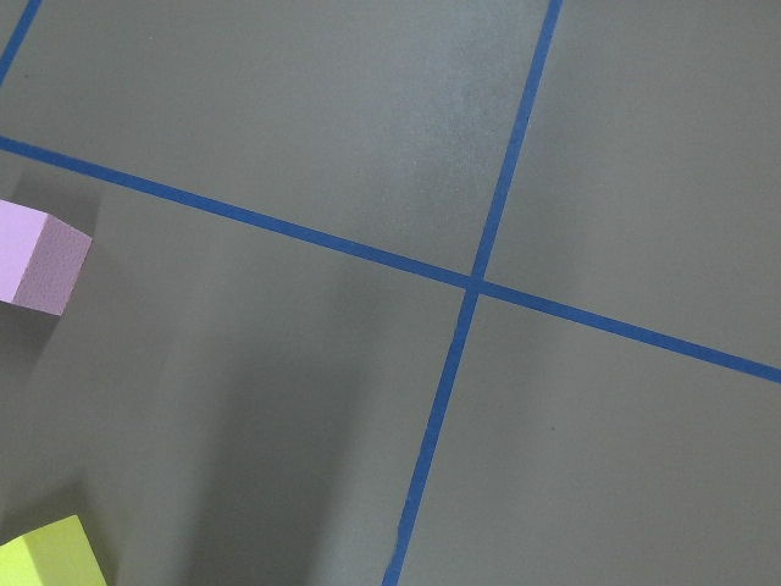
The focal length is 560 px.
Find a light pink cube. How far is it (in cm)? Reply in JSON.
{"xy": [42, 250], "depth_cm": 36.2}
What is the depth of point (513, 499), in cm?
39.1
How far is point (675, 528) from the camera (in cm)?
39.1
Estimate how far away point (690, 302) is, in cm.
41.9
